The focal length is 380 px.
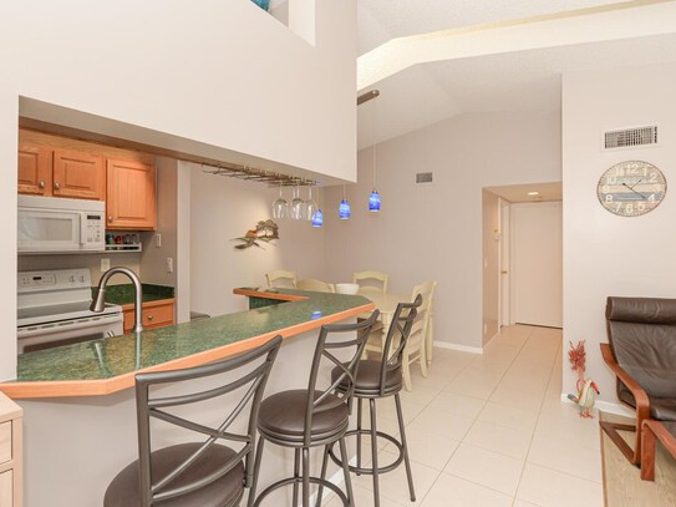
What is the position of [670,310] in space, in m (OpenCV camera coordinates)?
(2.59, 0.45, 2.91)

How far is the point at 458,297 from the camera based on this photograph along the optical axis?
5141 millimetres

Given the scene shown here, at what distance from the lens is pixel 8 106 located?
1036 millimetres

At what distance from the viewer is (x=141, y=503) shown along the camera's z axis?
959 millimetres

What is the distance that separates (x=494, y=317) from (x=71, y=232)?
5406 mm

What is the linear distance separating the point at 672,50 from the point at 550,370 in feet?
10.7

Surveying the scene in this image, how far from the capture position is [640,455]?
94.6 inches

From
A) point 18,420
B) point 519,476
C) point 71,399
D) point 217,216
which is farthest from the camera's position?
point 217,216

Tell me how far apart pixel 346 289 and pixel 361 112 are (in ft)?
7.22

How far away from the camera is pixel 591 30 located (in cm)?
304

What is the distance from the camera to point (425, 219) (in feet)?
17.6

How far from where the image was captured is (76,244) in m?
3.12

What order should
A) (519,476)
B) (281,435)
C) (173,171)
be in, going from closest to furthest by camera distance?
(281,435) < (519,476) < (173,171)

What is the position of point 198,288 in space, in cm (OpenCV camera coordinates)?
(-156, 39, 425)

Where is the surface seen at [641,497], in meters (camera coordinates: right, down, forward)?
(1.76, 1.42, 2.16)

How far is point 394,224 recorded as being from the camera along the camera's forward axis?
5.65 meters

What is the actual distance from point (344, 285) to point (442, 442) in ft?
6.16

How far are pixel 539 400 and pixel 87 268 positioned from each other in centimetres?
447

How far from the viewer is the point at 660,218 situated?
124 inches

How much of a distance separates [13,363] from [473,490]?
94.0 inches

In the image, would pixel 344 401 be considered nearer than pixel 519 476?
Yes

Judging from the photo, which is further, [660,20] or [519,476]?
[660,20]

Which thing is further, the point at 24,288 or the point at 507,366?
the point at 507,366
